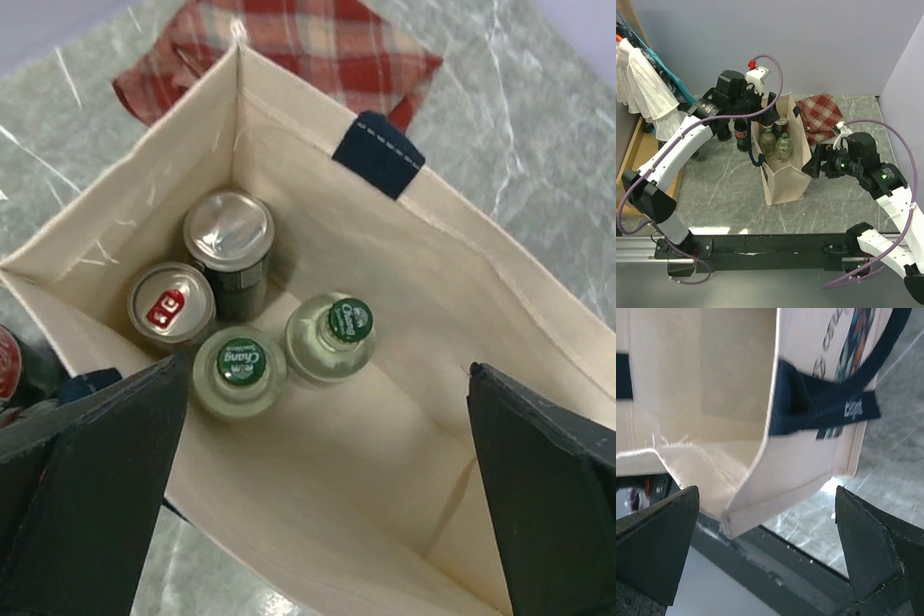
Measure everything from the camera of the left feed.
- How much further along its pointing direction must the tool tip go to reach the level of the bag at [361, 475]?
- About 9 cm along the axis.
- Side of the bag at [361, 475] with respect to the end effector: left or right?
- For the bag at [361, 475], it's right.
